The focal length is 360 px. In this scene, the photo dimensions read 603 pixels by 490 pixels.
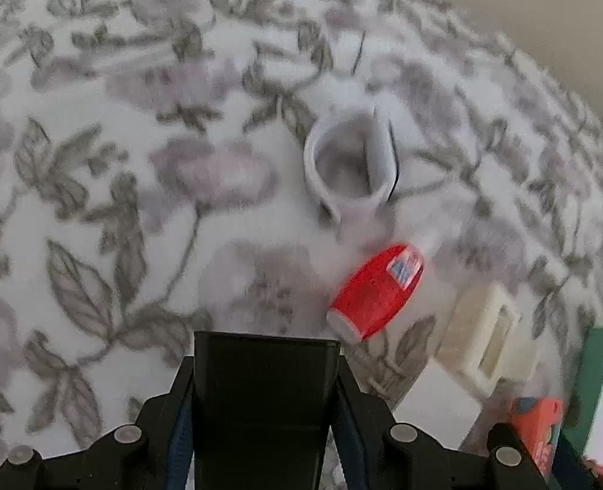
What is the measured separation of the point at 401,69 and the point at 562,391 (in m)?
0.26

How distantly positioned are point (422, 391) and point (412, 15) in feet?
1.01

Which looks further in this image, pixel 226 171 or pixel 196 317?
pixel 226 171

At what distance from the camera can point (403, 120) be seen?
0.22 m

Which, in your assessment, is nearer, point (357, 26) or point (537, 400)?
point (537, 400)

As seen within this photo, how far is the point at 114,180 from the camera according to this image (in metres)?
0.17

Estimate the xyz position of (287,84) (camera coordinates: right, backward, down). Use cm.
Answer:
(-0.6, -20.7, -9.8)

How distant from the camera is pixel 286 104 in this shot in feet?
0.68

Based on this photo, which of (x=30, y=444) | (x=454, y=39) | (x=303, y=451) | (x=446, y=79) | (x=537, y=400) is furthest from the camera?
(x=454, y=39)

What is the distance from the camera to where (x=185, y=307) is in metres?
0.16

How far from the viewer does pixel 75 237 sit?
159 millimetres

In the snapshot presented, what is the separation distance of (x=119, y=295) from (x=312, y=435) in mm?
114

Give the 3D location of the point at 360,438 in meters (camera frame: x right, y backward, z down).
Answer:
(0.015, -0.075, 0.044)

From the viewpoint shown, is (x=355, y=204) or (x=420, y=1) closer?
(x=355, y=204)

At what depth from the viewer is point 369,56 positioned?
0.778 feet

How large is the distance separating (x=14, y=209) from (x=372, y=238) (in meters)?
0.20

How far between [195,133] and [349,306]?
124 mm

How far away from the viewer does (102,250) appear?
0.16 metres

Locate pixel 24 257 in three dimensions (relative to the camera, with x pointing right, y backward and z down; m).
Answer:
(-0.143, -0.149, 0.004)

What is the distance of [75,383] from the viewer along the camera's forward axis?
5.38 inches

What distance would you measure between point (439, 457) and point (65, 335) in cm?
16.3

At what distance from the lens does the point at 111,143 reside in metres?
0.18

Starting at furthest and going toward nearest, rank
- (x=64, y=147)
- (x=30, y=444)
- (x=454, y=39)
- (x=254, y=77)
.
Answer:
(x=454, y=39) > (x=254, y=77) > (x=64, y=147) > (x=30, y=444)
